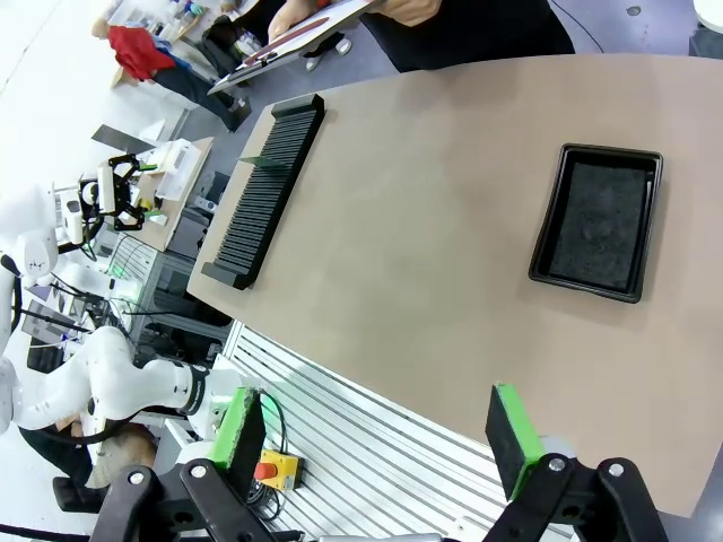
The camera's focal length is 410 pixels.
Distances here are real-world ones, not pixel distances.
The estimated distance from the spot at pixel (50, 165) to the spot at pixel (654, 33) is 519 cm.
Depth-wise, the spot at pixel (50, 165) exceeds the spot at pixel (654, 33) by 215 cm.
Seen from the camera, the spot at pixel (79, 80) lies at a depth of 340 cm.
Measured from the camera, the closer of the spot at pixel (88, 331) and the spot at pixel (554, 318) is the spot at pixel (554, 318).
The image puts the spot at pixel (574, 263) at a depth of 44 cm.
